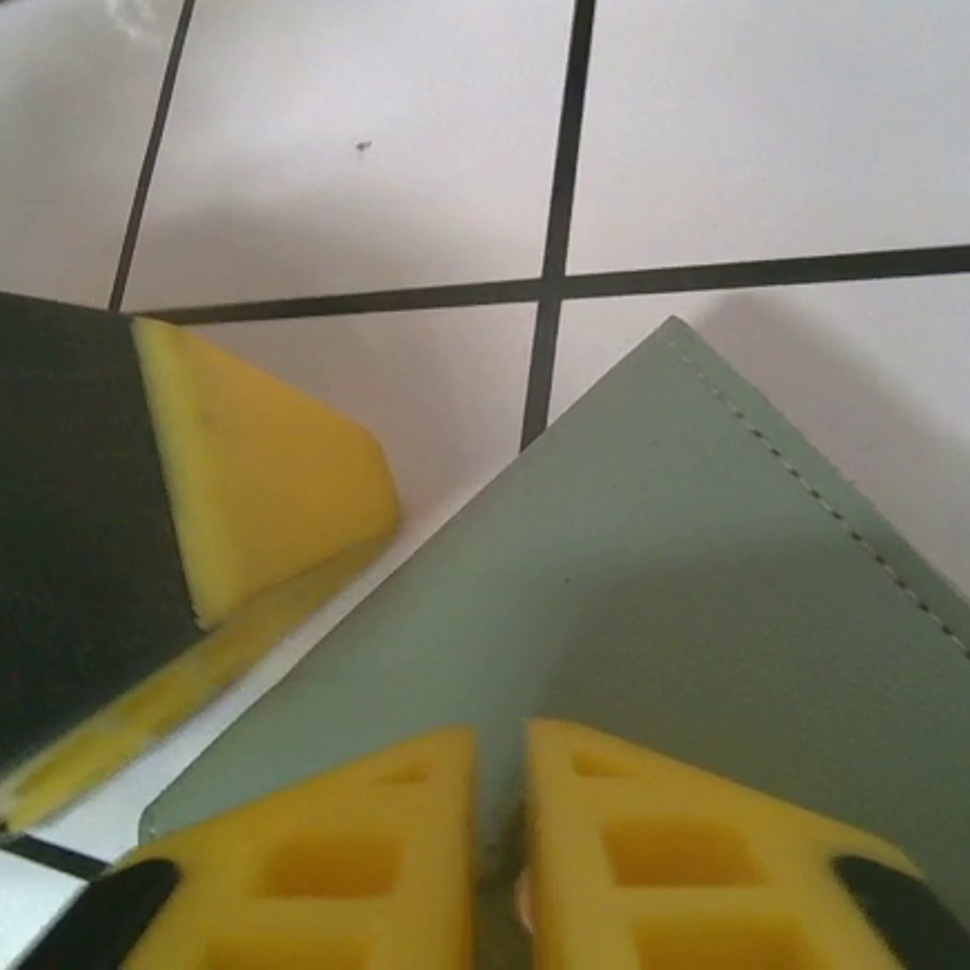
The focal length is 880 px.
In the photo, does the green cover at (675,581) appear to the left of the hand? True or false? false
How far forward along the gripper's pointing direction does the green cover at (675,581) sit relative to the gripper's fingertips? Approximately 1.0 cm.
